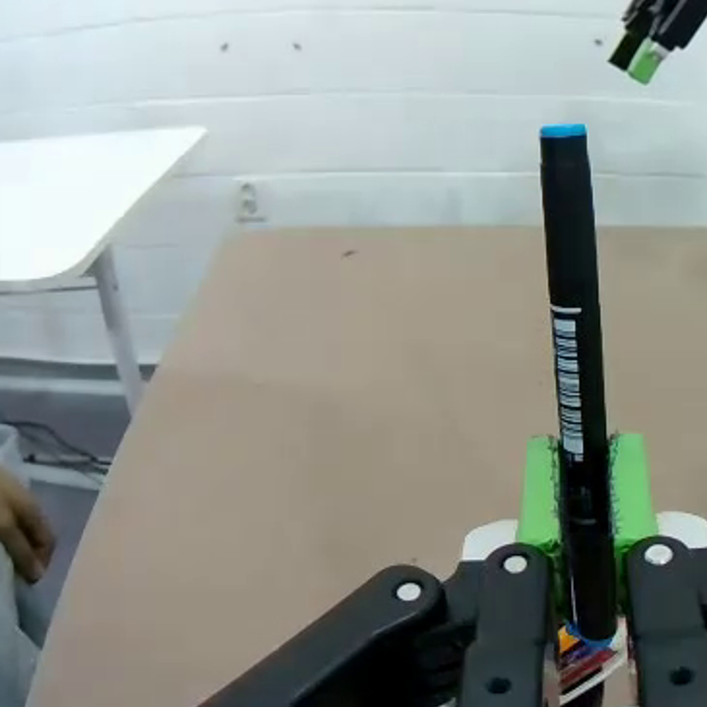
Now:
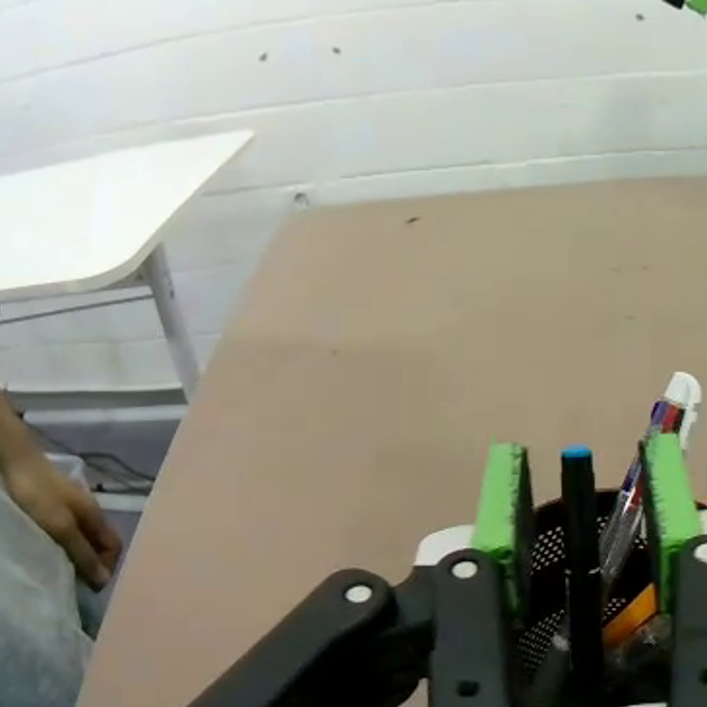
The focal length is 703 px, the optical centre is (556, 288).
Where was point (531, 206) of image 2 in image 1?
[463, 248]
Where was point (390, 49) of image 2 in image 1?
[349, 51]
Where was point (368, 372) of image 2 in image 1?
[294, 415]
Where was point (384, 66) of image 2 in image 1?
[342, 67]
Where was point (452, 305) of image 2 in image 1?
[376, 351]
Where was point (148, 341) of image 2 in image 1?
[87, 315]
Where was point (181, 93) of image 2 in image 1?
[140, 75]
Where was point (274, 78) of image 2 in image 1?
[232, 68]
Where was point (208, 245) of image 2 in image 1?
[154, 226]
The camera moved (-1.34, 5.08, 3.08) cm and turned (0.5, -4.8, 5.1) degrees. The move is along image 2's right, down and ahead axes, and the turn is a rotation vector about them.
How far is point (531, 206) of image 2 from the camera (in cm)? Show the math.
Match in image 1: (463, 248)
Lens distortion: small
Corrected for the turn = (463, 248) rotated by (-0.5, 4.8, -5.1) degrees = (519, 260)
Parallax in y = 260 - 206 = 54 px
Pixels from centre = 260 - 288 = -28 px
Depth = (focal length * move down - pixels from centre * move ahead) / parallax = (703 * 5.08 - (-28) * 3.08) / 54 = (3571.24 - (-86.24)) / 54 = 3657.48 / 54 = 67.7 cm
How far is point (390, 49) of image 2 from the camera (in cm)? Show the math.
Match in image 1: (349, 51)
Lens distortion: too large to triangulate
Estimated depth ≈ 145.8 cm
